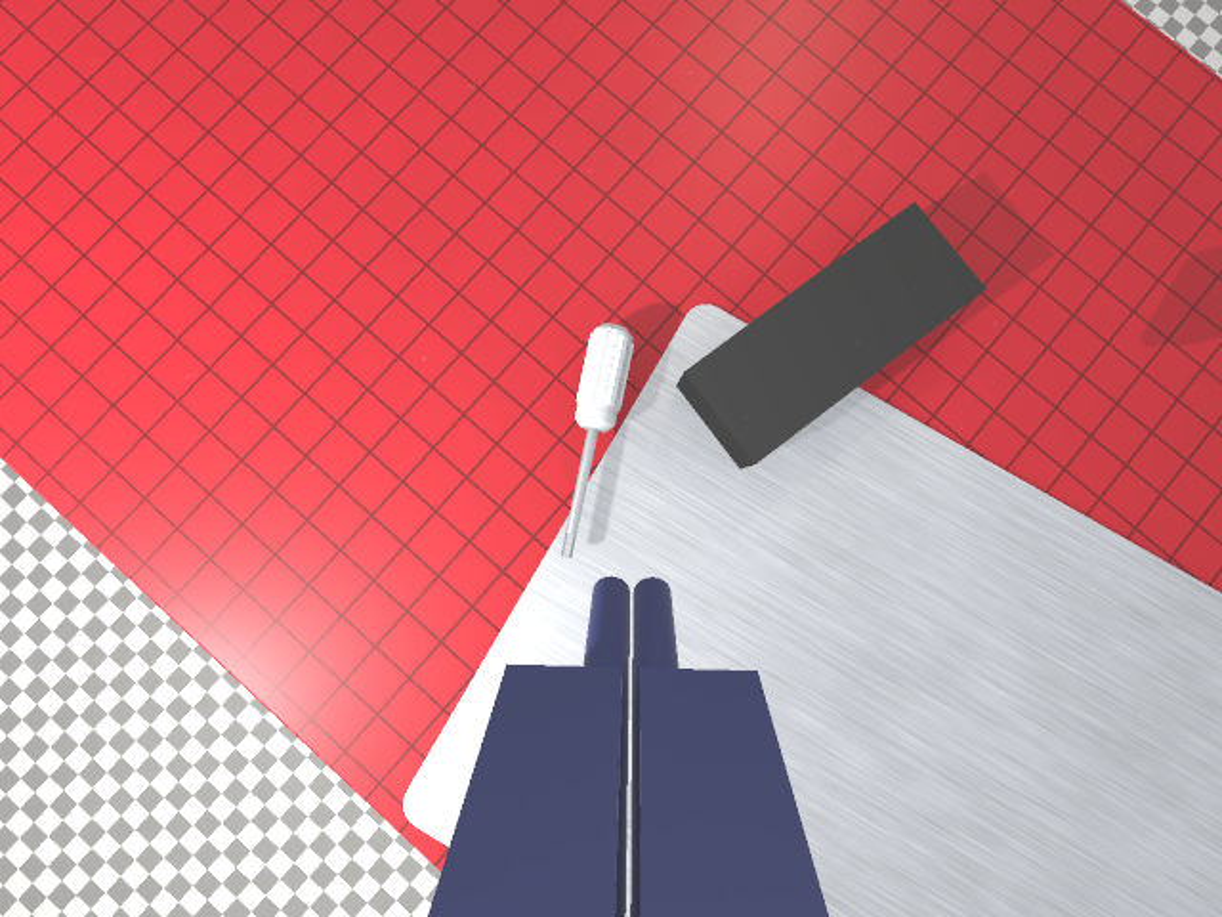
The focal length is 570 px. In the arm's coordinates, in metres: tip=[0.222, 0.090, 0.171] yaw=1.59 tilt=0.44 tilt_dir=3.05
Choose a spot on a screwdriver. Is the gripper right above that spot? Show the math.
Screwdriver: pixel (598, 405)
Going straight down, the gripper lands at: (617, 564)
Offset right in the image ≈ -0.009 m
Offset up in the image ≈ 0.065 m
Image right, in the arm's axes = (cos(yaw), sin(yaw)) = (cos(1.59), sin(1.59)) = (-0.019, 1.000)
Image up, in the arm's axes = (-sin(yaw), cos(yaw)) = (-1.000, -0.019)
Move = offset right × image right + offset up × image up = -0.009 × (-0.019, 1.000) + 0.065 × (-1.000, -0.019) = (-0.065, -0.010) m
Goal = tip + move = (0.222, 0.090) + (-0.065, -0.010) = (0.157, 0.080) m
Length of the move = √((-0.065)² + (-0.010)²) = 0.066 m
Lined up (within 0.02 m)? 0.066 ≥ 0.02, so no
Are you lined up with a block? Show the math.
Block: pixel (829, 337)
Going straight down, the gripper lands at: (617, 564)
Offset right in the image ≈ 0.083 m
Offset up in the image ≈ 0.092 m
Image right, in the arm's axes = (cos(yaw), sin(yaw)) = (cos(1.59), sin(1.59)) = (-0.019, 1.000)
Image up, in the arm's axes = (-sin(yaw), cos(yaw)) = (-1.000, -0.019)
Move = offset right × image right + offset up × image up = 0.083 × (-0.019, 1.000) + 0.092 × (-1.000, -0.019) = (-0.094, 0.081) m
Goal = tip + move = (0.222, 0.090) + (-0.094, 0.081) = (0.128, 0.171) m
Length of the move = √((-0.094)² + 0.081²) = 0.124 m
Lined up (within 0.02 m)? 0.124 ≥ 0.02, so no
